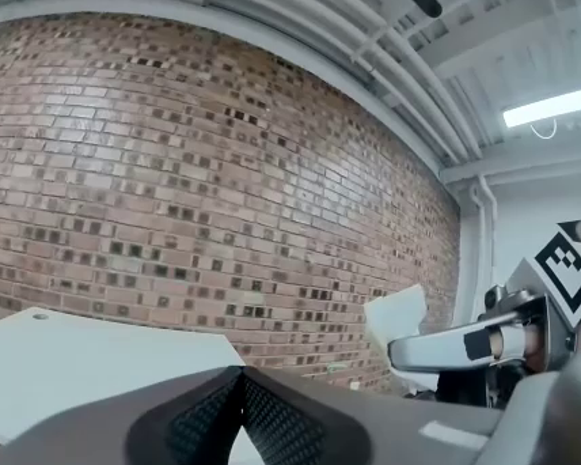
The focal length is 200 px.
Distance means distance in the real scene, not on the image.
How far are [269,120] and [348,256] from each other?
85.1 centimetres

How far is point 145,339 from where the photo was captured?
487 mm

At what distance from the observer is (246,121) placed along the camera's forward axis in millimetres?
946

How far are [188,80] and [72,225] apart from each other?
0.84 metres

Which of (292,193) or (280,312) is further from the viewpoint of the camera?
(292,193)

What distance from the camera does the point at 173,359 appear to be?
1.402ft

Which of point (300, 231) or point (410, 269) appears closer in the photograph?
point (300, 231)

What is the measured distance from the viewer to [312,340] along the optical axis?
1.01m

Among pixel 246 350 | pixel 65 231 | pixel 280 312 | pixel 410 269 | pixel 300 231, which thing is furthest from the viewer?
pixel 410 269

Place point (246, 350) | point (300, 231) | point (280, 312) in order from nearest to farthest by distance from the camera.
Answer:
point (246, 350) < point (280, 312) < point (300, 231)

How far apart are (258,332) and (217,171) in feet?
2.42

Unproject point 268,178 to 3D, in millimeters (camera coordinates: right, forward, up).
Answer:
(-100, 967, 255)

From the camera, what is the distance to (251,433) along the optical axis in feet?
0.25

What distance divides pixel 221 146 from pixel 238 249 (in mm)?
470

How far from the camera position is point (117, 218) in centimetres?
58.8

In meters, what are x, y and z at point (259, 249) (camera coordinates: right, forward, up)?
(-0.133, 0.898, -0.074)

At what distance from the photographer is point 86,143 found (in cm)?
53.8

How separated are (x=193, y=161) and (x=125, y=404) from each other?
0.89m

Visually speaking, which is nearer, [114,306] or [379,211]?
[114,306]

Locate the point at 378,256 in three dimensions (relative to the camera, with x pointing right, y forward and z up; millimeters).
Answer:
(587, 1369, -146)

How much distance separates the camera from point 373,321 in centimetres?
15.8

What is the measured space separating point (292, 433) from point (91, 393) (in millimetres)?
431

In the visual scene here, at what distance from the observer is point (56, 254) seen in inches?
17.06
